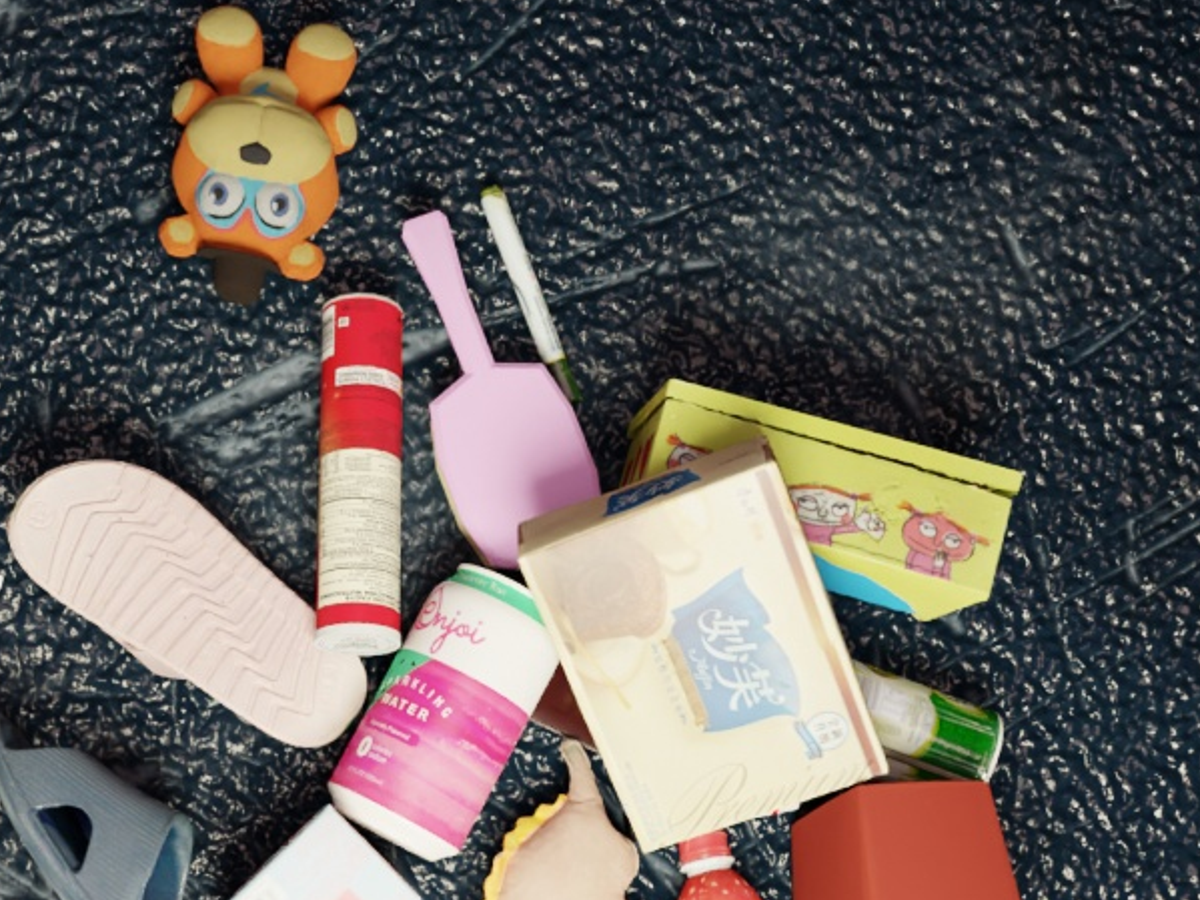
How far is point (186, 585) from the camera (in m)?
1.08
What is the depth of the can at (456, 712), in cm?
110.4
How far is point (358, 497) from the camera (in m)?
1.09
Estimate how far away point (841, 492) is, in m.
1.08
